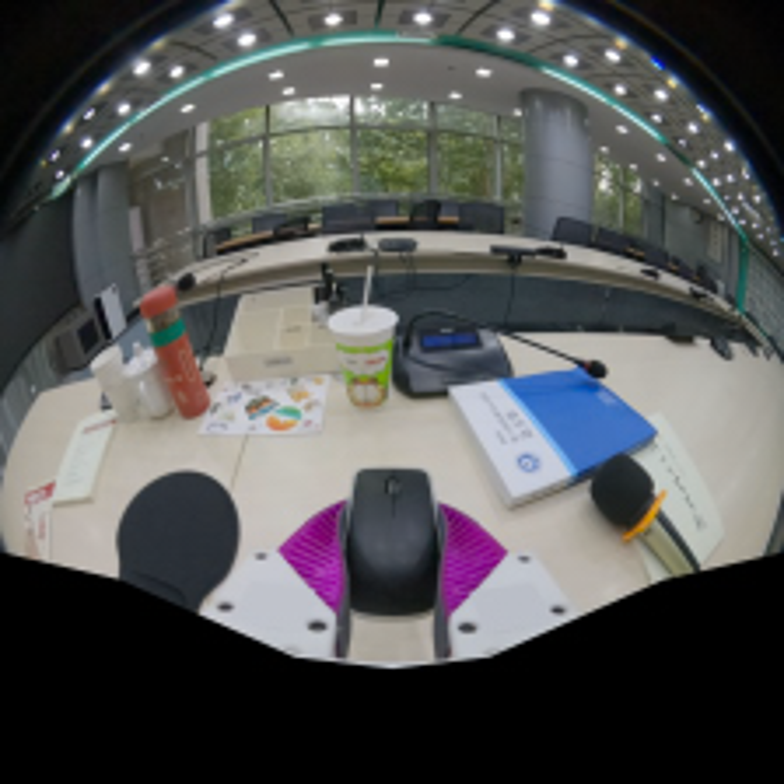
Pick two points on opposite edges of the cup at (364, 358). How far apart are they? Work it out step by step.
Physical span: about 13.9 cm
Endpoints: (364, 309), (364, 407)
Span in pixels = 407 - 309 = 98 px
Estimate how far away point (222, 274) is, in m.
1.39
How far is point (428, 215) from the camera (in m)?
2.42
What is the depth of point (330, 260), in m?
1.42
